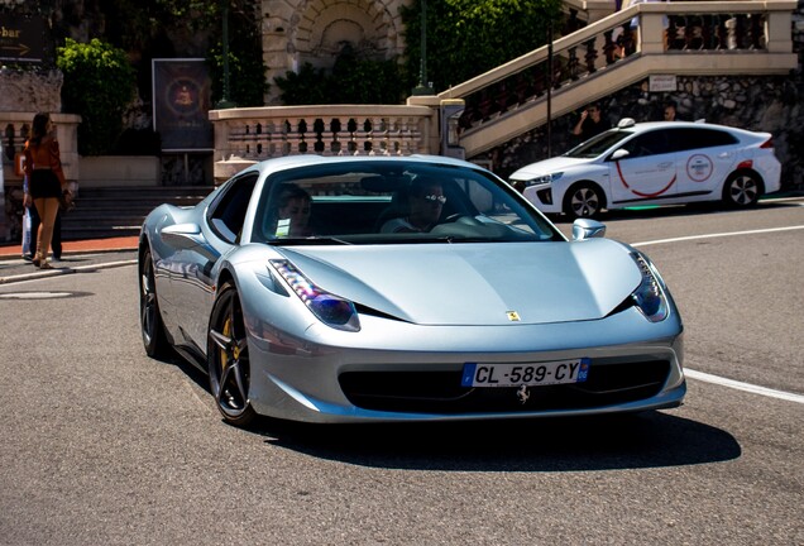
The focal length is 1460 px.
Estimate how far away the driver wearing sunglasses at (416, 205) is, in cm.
750.0
